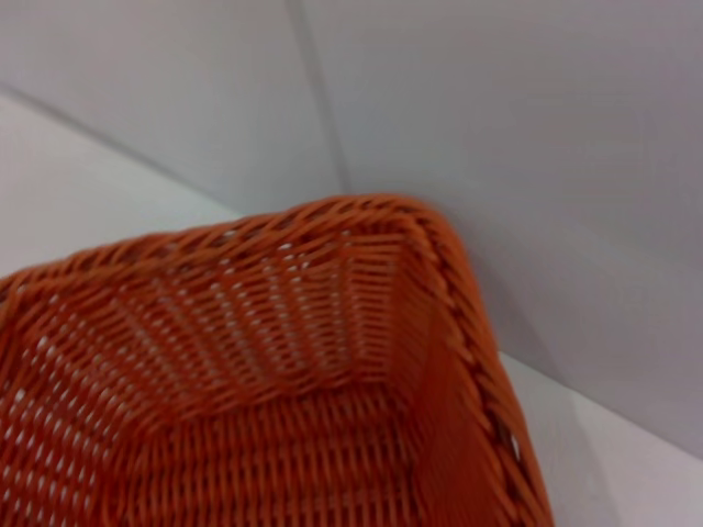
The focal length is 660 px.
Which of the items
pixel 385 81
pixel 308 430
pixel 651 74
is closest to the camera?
pixel 651 74

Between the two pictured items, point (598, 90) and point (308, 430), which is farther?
point (308, 430)

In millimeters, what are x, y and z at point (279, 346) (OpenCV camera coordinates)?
(-44, 45, 371)

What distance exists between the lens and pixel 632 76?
0.638 ft

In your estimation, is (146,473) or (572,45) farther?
(146,473)

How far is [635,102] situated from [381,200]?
0.446 feet

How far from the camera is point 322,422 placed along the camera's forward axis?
1.243 feet

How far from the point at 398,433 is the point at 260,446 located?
78mm

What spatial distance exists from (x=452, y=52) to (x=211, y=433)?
25.9 cm

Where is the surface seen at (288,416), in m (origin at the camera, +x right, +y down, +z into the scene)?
(-0.041, 0.088, 0.385)

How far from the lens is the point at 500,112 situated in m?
0.24

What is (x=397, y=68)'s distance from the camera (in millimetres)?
256

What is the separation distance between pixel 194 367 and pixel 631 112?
26.6 cm

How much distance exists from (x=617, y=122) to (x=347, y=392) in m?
0.23

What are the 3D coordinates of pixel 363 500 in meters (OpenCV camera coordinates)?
(0.002, 0.121, 0.344)

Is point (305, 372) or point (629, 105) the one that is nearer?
point (629, 105)

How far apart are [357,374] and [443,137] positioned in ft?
0.56

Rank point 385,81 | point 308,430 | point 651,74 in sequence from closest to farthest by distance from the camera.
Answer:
point 651,74
point 385,81
point 308,430

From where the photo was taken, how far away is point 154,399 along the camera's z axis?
15.17 inches

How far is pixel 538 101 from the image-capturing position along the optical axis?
0.22 m

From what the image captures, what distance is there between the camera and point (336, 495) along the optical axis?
34.7 centimetres

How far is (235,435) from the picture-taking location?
383mm

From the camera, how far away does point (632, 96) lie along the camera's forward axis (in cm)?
19.9
